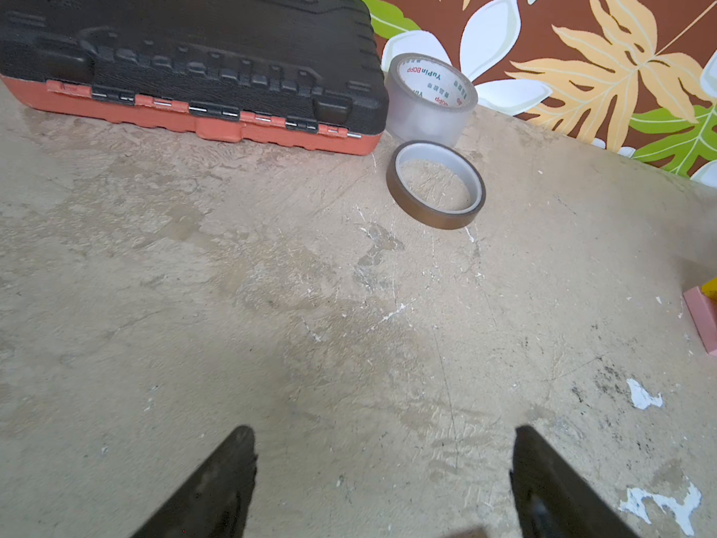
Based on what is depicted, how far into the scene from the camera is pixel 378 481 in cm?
18.7

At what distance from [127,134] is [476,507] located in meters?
0.330

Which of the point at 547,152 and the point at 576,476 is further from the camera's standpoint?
the point at 547,152

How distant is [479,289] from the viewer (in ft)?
0.878

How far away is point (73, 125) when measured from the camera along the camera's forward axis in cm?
26.4

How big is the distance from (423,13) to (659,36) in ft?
0.921

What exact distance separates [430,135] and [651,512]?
0.312 metres

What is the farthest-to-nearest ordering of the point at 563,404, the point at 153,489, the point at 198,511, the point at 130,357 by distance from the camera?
the point at 563,404 > the point at 130,357 > the point at 153,489 > the point at 198,511

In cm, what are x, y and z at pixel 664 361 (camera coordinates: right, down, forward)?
(25.4, 7.1, 27.2)

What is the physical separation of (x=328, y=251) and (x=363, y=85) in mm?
131

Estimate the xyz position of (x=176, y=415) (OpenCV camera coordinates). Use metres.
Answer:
(-0.090, 0.067, 0.185)

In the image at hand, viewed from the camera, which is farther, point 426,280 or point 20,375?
point 426,280

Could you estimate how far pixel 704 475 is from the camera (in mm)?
227

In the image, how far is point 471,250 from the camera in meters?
0.288

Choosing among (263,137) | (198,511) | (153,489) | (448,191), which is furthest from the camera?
(448,191)

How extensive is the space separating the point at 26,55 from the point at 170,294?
0.168 m

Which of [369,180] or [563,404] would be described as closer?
[563,404]

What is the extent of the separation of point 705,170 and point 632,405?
18.61 inches

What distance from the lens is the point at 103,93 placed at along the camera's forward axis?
0.245 m

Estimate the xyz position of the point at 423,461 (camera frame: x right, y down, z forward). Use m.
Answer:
(0.037, 0.100, 0.197)

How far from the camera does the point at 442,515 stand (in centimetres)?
18.5

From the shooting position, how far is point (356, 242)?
26.5 cm

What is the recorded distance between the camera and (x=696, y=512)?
213 mm
